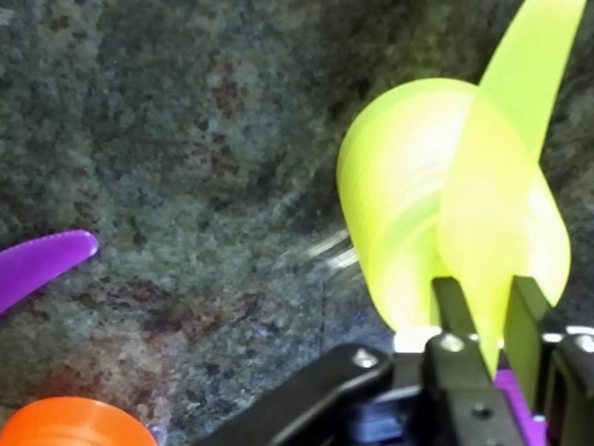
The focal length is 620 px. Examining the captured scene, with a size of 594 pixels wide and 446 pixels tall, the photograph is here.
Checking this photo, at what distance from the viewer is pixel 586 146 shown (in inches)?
9.17

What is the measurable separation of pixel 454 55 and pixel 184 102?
0.100 metres

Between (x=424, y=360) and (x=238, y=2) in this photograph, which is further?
(x=238, y=2)

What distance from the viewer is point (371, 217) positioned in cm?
18.0

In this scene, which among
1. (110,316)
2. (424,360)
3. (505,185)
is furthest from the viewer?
(110,316)

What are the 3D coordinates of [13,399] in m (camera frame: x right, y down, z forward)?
(-0.130, 0.082, 0.299)

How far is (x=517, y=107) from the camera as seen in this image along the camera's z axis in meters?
0.144

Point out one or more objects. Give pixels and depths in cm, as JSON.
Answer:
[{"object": "cup", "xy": [398, 177], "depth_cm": 17.9}]

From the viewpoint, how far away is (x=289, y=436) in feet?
0.357

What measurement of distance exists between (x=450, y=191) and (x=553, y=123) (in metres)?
0.100

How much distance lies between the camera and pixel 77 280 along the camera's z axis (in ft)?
0.887

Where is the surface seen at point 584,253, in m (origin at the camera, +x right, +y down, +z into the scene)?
(0.123, 0.013, 0.251)

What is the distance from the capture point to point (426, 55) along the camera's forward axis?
0.223m

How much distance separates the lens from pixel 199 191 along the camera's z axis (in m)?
0.251

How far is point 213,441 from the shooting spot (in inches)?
3.88

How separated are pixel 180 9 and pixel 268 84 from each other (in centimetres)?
3.8

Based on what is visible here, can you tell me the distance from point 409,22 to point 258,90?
59mm

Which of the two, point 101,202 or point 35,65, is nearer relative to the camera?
point 35,65
